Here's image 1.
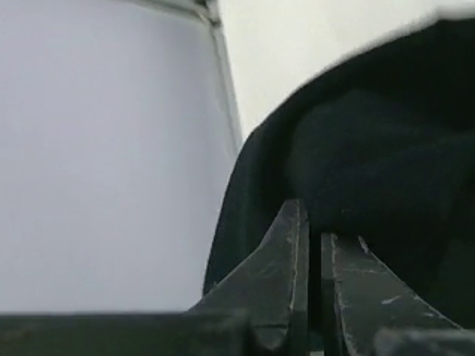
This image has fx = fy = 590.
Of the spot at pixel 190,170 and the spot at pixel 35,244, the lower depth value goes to the spot at pixel 35,244.
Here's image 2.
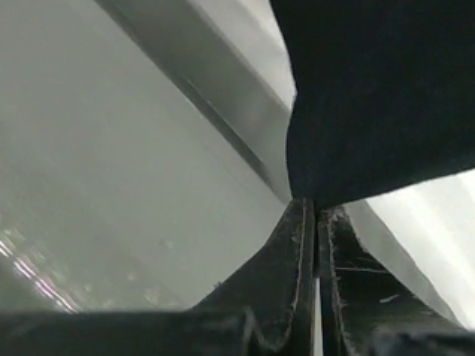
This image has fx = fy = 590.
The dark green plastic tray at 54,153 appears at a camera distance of 30.9 cm.
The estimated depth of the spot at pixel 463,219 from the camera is 23.4 cm.
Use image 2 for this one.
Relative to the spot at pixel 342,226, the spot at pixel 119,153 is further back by 17.1 cm.
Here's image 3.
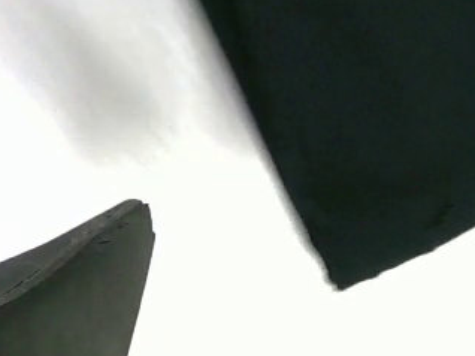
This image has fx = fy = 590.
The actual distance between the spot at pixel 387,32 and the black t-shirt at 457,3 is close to 2.3 cm.
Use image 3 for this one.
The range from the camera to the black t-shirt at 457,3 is 16.5 cm.
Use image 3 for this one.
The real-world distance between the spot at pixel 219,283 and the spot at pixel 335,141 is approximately 6.4 cm.
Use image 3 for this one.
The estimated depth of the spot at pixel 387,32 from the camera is 16.7 cm.
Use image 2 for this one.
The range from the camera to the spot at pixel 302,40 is 20.4 cm.
